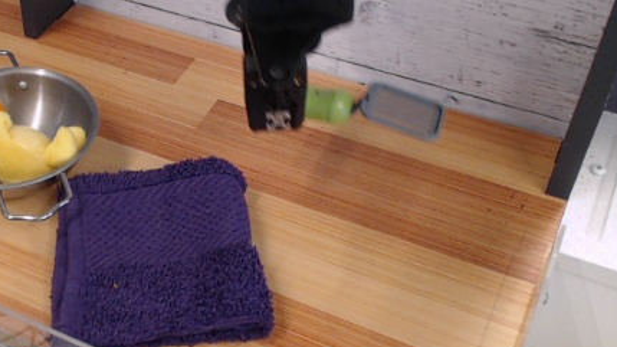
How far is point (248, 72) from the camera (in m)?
0.393
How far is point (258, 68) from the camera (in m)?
0.392
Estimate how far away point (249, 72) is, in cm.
39.2
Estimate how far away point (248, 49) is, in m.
0.440
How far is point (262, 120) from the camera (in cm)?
42.8
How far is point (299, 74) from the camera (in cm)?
39.1
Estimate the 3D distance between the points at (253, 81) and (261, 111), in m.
0.032
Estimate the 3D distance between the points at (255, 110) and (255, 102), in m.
0.006
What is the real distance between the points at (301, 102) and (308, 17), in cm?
4.1
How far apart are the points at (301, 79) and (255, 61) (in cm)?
2.2
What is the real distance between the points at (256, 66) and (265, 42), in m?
0.015
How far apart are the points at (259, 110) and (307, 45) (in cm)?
4.7
